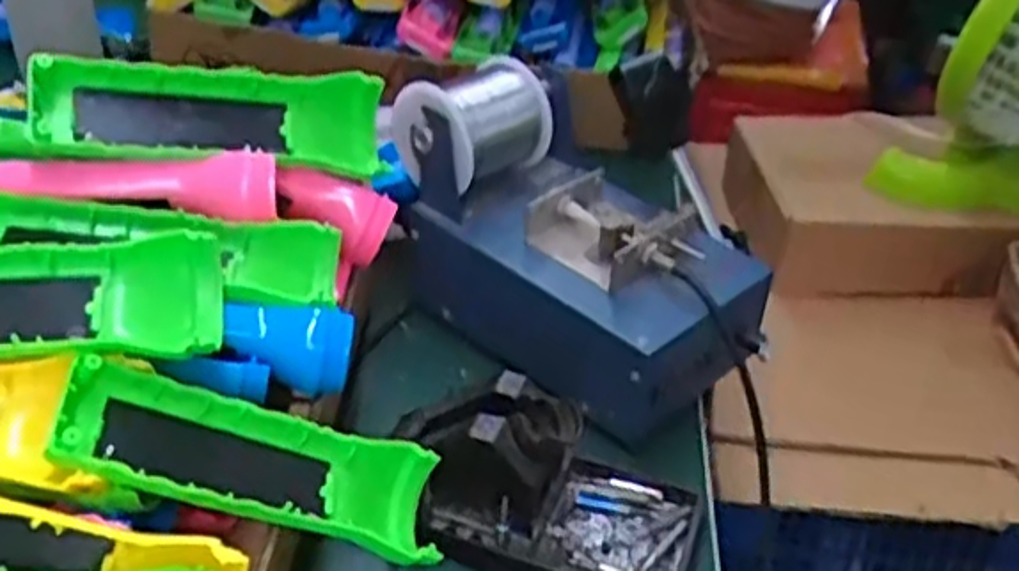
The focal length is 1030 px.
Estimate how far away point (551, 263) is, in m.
0.526
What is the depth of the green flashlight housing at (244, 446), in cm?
39.8
